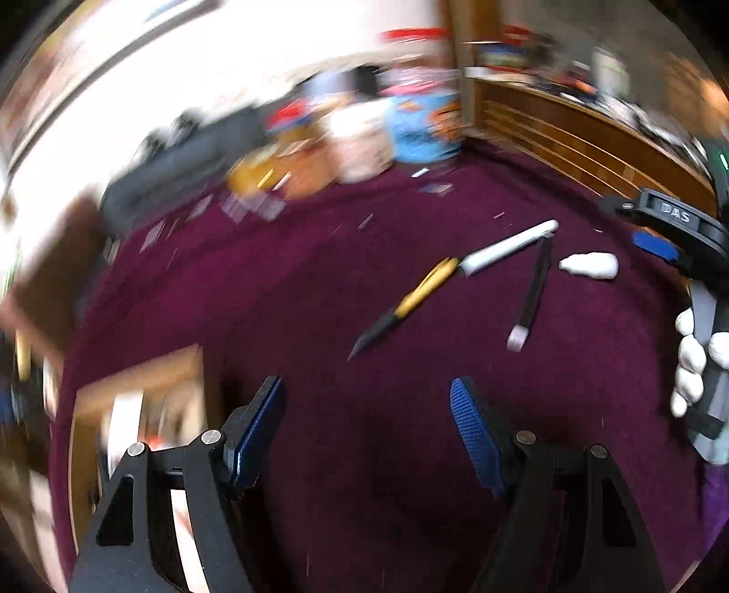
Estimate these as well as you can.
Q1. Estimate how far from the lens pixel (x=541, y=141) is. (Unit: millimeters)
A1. approx. 761 millimeters

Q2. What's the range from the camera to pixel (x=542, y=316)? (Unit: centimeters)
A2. approx. 22 centimeters

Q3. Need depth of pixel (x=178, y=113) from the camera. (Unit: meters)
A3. approx. 0.98 meters

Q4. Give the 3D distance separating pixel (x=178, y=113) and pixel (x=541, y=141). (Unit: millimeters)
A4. approx. 1747 millimeters

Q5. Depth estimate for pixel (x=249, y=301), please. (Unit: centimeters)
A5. approx. 28 centimeters

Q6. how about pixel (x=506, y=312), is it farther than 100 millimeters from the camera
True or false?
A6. true

